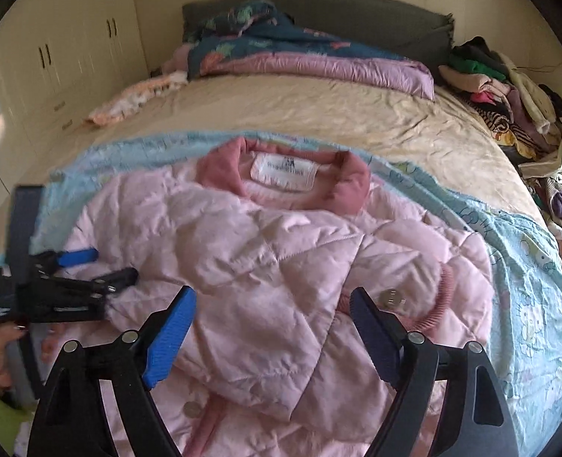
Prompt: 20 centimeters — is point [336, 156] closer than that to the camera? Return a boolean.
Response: false

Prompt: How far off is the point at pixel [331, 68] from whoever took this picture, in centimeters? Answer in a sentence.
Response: The photo places the point at pixel [331, 68] at a depth of 78.8 centimeters.

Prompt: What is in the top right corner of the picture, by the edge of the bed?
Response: a pile of folded clothes or fabrics

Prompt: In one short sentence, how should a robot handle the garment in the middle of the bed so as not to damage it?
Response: Pinch the fabric gently and lift it slowly, so that it doesn't snag or tear.

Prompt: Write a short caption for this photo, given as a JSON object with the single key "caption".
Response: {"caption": "A gripper reaches toward a pale pink jacket laid out on a bed"}

